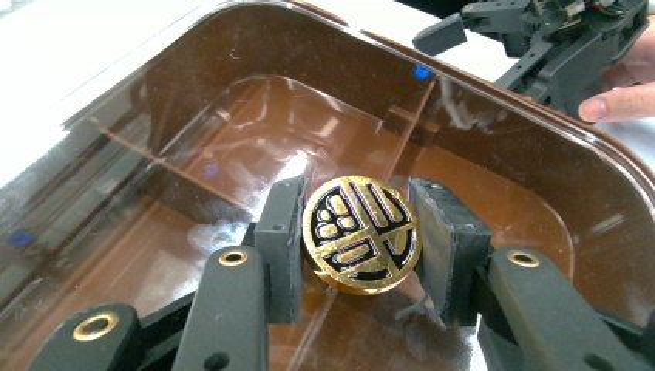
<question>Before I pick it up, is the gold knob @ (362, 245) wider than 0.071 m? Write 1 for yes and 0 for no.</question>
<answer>0</answer>
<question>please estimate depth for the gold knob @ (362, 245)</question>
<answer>About 0.091 m.</answer>
